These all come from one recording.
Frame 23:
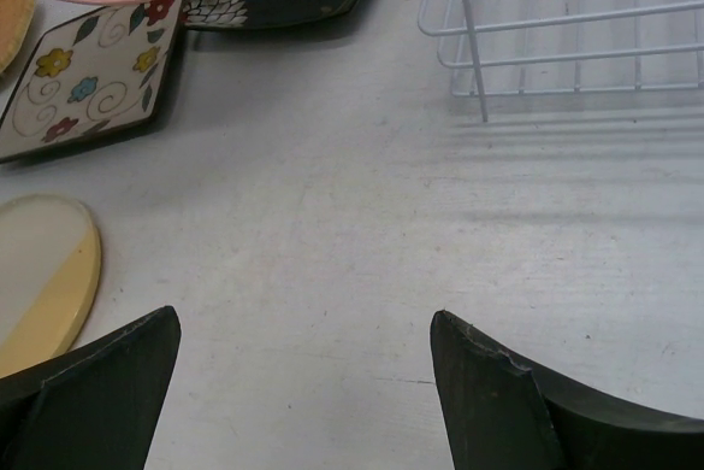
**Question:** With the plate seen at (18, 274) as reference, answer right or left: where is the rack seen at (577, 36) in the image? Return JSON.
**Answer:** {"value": "right"}

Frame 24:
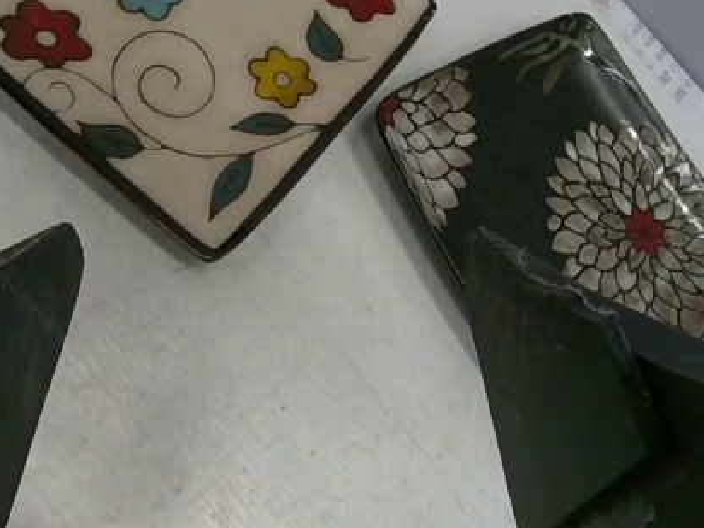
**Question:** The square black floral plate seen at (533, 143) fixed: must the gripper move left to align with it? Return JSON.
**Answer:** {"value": false}

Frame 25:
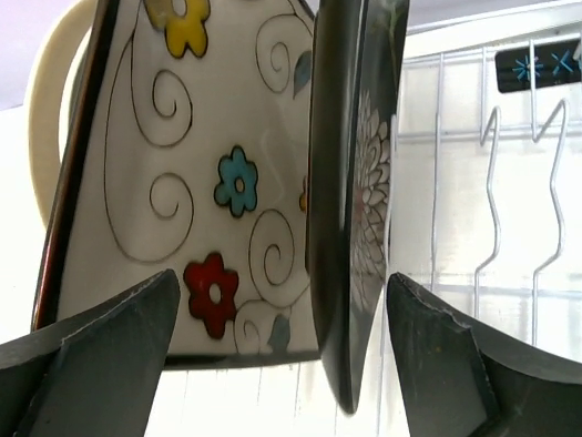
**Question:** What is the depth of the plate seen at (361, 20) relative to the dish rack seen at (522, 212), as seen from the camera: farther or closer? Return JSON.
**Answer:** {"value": "closer"}

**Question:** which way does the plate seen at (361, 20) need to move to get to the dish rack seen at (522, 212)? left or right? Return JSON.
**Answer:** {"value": "right"}

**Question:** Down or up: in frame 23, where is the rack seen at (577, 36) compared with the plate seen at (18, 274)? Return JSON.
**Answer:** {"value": "up"}

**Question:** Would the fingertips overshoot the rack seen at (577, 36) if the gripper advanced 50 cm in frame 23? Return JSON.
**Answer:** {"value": true}

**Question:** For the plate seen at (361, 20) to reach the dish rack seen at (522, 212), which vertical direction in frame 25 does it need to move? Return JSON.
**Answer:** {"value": "down"}

